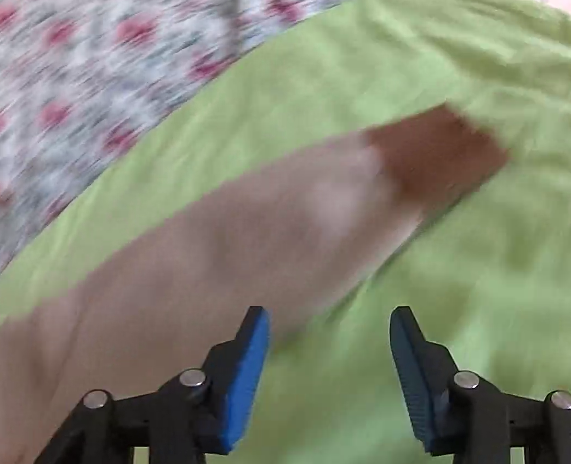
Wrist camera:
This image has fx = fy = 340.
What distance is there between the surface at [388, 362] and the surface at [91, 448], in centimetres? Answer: 11.8 cm.
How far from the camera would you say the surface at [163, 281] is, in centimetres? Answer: 21.9 cm.
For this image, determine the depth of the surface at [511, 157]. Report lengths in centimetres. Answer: 15.5 cm.
